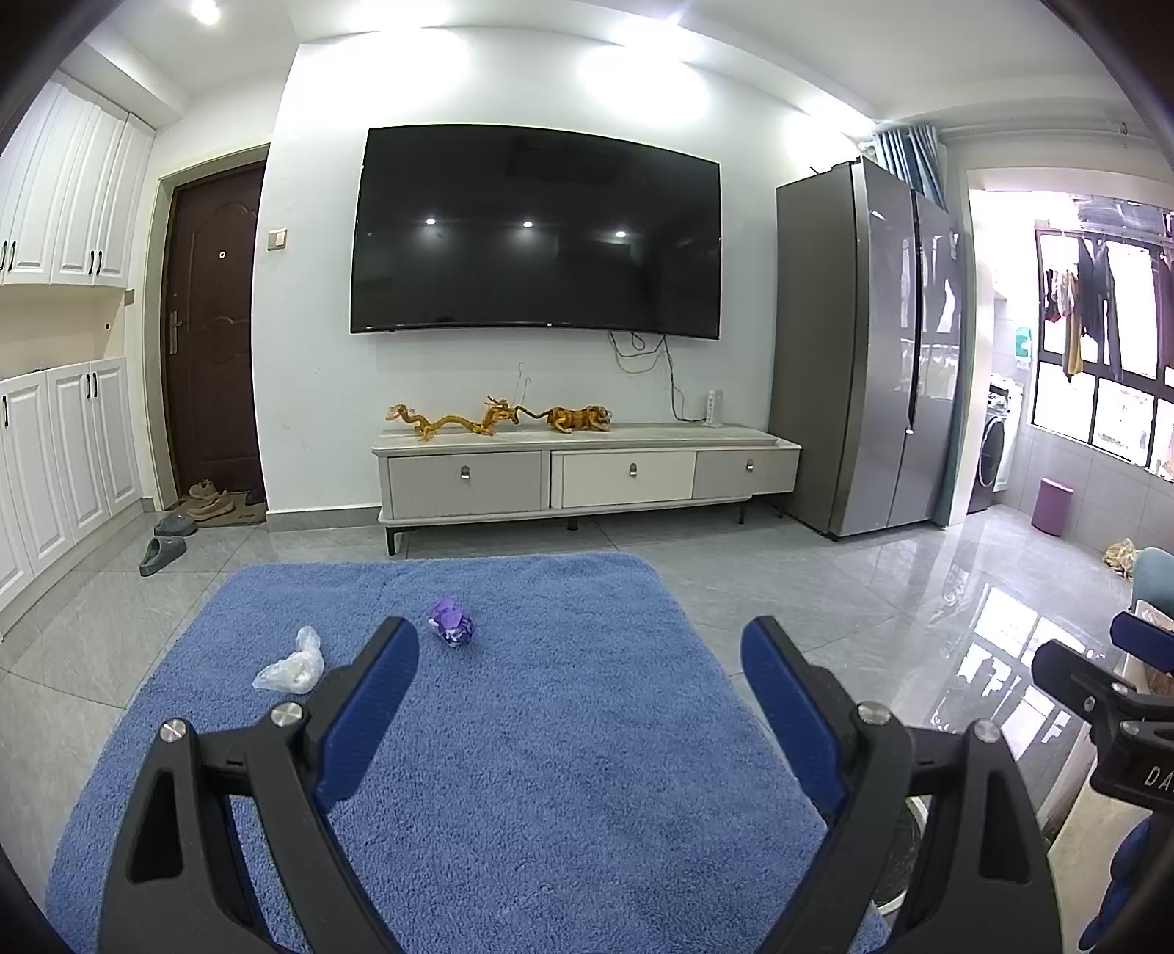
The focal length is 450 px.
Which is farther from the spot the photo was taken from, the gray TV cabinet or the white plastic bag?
the gray TV cabinet
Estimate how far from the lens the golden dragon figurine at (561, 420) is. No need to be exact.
Estimated at 69 in.
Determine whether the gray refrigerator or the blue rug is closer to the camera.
The blue rug, it seems.
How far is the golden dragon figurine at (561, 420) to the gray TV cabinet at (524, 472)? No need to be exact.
Around 11 in, point to point.
